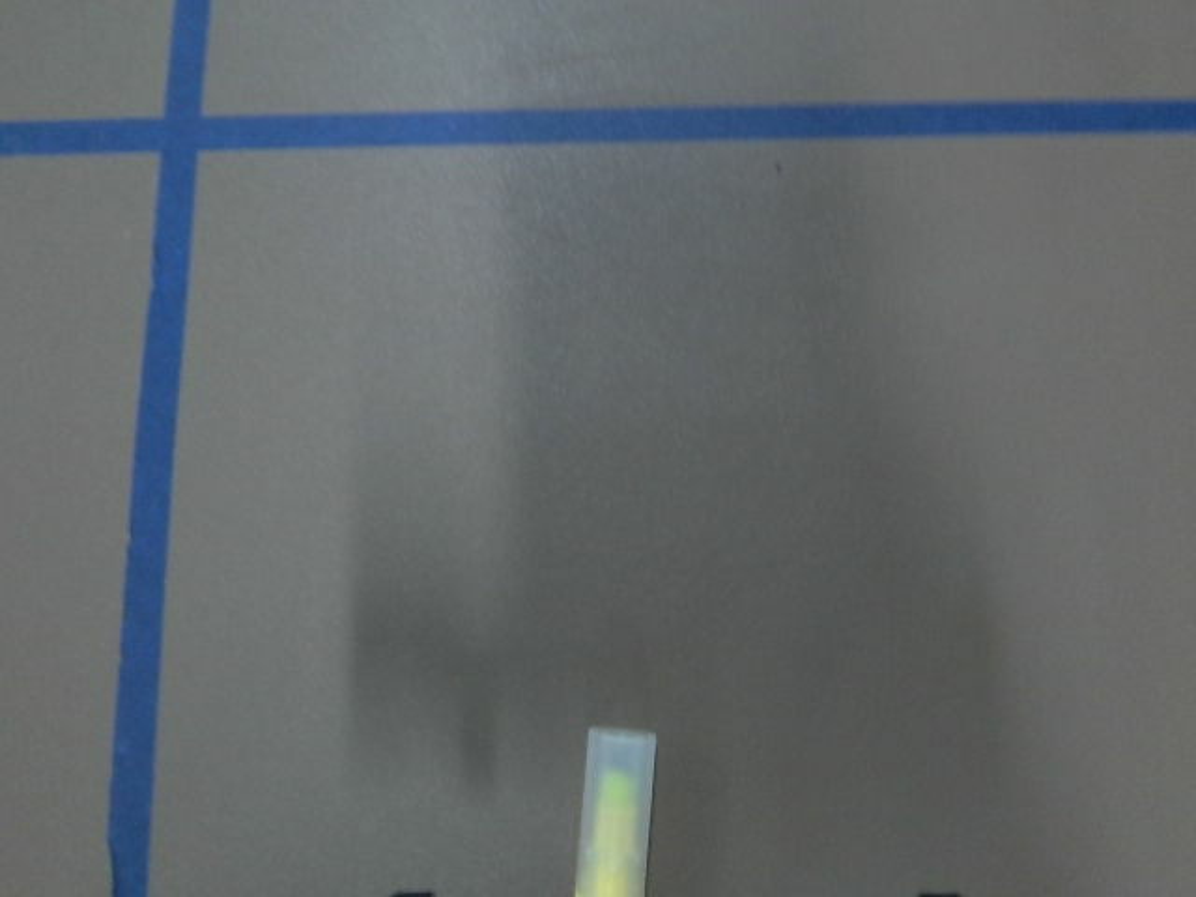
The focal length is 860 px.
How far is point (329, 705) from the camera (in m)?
0.207
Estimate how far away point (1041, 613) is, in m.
0.212
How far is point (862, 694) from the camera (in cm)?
20.8
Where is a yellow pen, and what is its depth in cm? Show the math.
Position in the image: (617, 815)
Edges: (581, 811), (650, 816)
Size in the image = √((650 - 581)² + (816 - 811)²) = 69 px
Actual size ≈ 1.6 cm
Depth = focal length × actual size / size in the image = 860 × 1.6 / 69 = 19.9 cm
